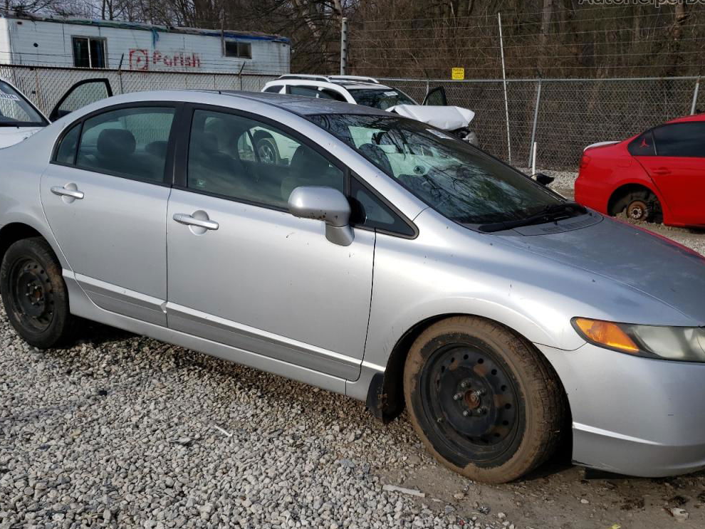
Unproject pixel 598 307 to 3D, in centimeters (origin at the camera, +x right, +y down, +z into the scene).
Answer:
(97, 17, 284)

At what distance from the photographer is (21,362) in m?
4.40

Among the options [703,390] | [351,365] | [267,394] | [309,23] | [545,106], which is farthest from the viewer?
[309,23]

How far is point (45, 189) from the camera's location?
14.3 ft

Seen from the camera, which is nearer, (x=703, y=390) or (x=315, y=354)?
(x=703, y=390)

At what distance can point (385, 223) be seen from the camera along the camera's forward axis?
10.8 ft

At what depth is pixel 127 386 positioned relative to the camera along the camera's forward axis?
410 cm

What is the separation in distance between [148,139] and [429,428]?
2.25m

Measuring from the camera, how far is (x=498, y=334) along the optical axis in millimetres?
2979

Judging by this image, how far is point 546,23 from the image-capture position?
15.6m

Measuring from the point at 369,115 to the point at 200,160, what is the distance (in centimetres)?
99

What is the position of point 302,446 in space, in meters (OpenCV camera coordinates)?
(-0.24, 0.88, 3.47)

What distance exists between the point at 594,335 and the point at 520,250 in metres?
0.51

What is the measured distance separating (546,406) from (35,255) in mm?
3180

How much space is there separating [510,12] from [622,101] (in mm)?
5072

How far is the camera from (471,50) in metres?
16.6

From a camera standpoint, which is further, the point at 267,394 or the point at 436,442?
the point at 267,394

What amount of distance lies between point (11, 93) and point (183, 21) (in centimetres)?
3746

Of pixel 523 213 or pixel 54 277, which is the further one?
pixel 54 277

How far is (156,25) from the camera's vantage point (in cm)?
2368

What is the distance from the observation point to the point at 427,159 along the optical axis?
3829mm

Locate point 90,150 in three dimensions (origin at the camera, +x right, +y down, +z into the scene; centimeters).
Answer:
(-156, -68, 432)

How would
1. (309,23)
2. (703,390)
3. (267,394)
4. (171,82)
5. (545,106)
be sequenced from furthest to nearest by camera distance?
(309,23)
(171,82)
(545,106)
(267,394)
(703,390)
